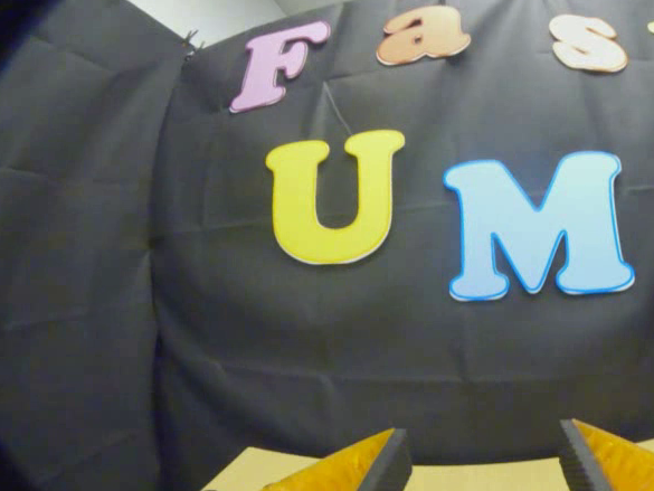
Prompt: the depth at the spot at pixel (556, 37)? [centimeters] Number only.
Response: 61.5

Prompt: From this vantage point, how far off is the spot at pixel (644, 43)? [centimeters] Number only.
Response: 50.3

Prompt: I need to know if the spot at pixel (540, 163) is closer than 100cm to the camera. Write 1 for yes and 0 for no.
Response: 1

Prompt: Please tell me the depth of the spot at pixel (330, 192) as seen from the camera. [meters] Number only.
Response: 0.830

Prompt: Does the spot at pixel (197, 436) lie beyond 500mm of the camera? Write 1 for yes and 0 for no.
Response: 1

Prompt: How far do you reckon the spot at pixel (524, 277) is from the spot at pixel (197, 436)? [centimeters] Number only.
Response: 102.7

